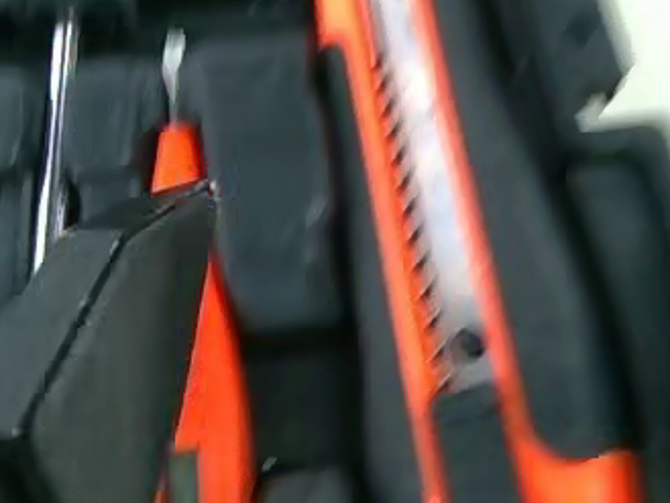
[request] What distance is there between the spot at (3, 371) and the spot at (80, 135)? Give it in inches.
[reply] It's about 3.0 in.
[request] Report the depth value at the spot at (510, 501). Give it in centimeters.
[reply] About 10.6 cm from the camera.
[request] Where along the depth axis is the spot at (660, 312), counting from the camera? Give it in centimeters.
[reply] 11.1 cm from the camera.
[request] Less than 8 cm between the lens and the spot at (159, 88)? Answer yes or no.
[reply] no
